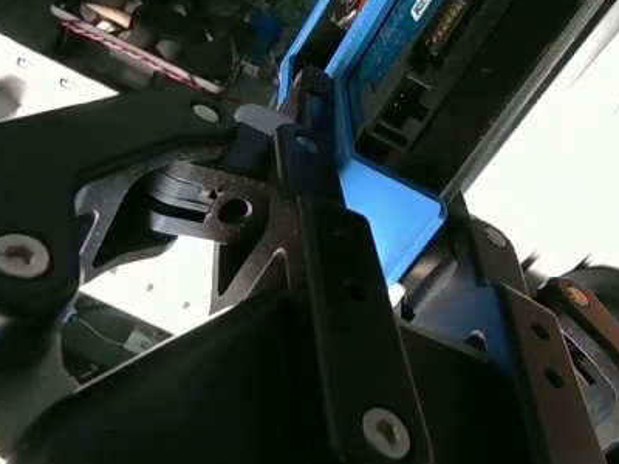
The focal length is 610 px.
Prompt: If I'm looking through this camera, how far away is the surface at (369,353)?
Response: About 7.6 centimeters.

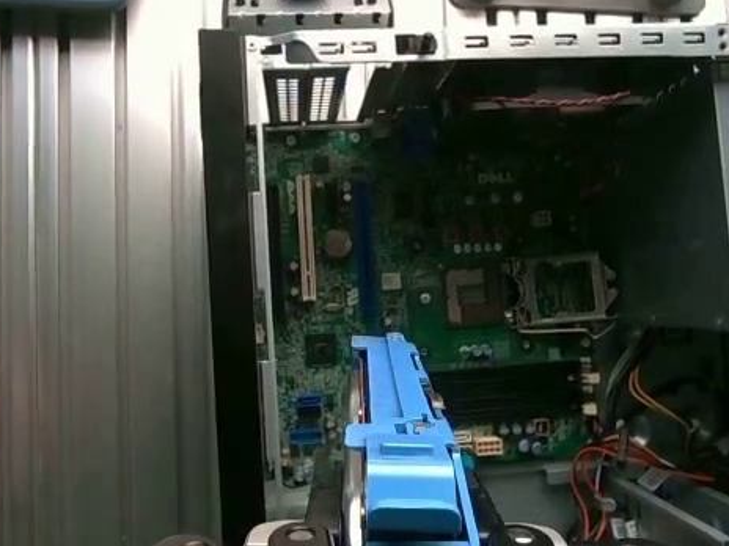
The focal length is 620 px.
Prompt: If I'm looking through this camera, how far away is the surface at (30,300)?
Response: About 43.1 centimeters.

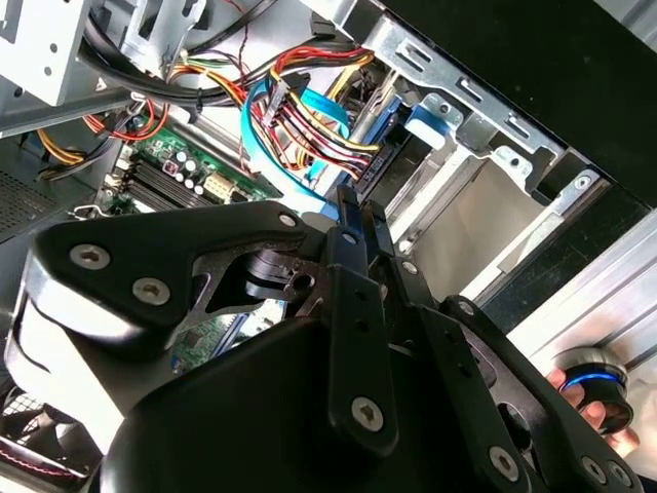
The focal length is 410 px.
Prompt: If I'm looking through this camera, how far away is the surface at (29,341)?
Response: About 7.4 centimeters.

